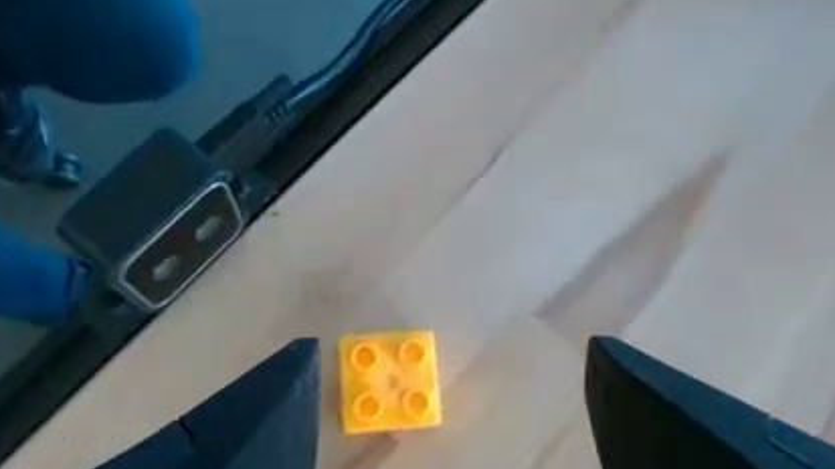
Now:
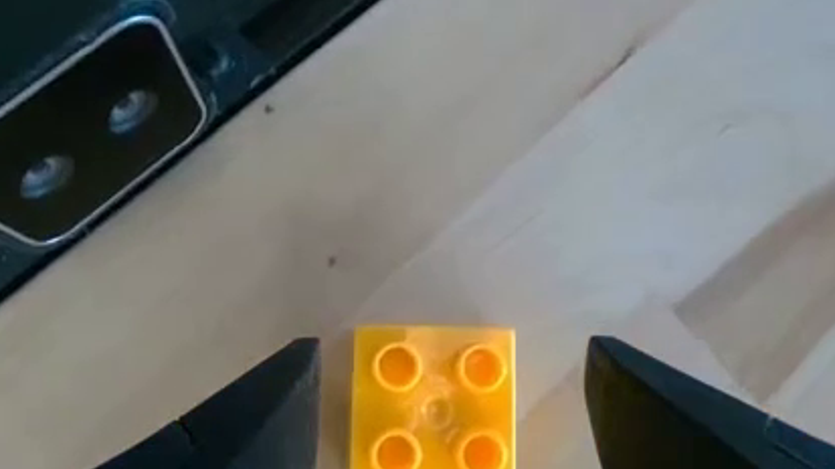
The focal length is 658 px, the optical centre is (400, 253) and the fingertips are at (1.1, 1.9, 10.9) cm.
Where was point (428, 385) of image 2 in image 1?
[383, 366]
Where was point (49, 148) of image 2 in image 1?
[169, 252]
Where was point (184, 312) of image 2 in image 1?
[237, 339]
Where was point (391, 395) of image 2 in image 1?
[363, 373]
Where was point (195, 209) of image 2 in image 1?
[237, 278]
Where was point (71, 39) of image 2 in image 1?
[185, 199]
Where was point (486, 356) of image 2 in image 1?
[415, 346]
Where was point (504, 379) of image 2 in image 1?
[427, 358]
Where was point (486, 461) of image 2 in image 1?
[420, 406]
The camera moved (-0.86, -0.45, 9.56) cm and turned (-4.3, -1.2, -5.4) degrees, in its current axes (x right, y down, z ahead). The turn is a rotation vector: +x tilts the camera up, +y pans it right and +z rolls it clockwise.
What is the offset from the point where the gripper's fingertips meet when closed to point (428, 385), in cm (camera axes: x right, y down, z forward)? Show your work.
Same point in image 1: (383, 366)
Lens distortion: small
With the camera's turn undone = (383, 366) rotated by (4.3, 1.2, 5.4) degrees = (389, 314)
Parallax in y = 314 - 385 = -71 px
Pixels from centre = 314 - 253 = 61 px
Depth = (focal length * move down - pixels from centre * move ahead) / parallax = (658 * (-0.45) - 61 * 9.56) / (-71) = (-296.1 - 583.16) / (-71) = -879.26 / (-71) = 12.4 cm
Right of the camera = (x - centre x) * depth / focal length = (428 - 400) * 12.4 / 658 = 0.5 cm
Down from the camera = (y - centre y) * depth / focal length = (385 - 253) * 12.4 / 658 = 2.5 cm
Offset = (right, down, depth) - fingertips = (0.5, 2.5, 12.4) - (1.1, 1.9, 10.9) = (-0.6, 0.6, 1.5) cm
If I closed now, would that point be between the fingertips? maybe
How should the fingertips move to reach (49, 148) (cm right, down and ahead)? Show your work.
Same point in image 1: (169, 252)
Lens distortion: small
With the camera's turn undone = (169, 252) rotated by (4.3, 1.2, 5.4) degrees = (187, 182)
Parallax in x = 187 - 49 = 138 px
Pixels from centre = 187 - 400 = -213 px
Depth = (focal length * move right - pixels from centre * move ahead) / parallax = (658 * (-0.86) - (-213) * 9.56) / 138 = (-565.88 - (-2036.28)) / 138 = 1470.4 / 138 = 10.7 cm
Right of the camera = (x - centre x) * depth / focal length = (49 - 400) * 10.7 / 658 = -5.7 cm
Down from the camera = (y - centre y) * depth / focal length = (148 - 253) * 10.7 / 658 = -1.7 cm
Offset = (right, down, depth) - fingertips = (-5.7, -1.7, 10.7) - (1.1, 1.9, 10.9) = (-6.8, -3.6, -0.2) cm
If I closed now, would that point be between the fingertips? no
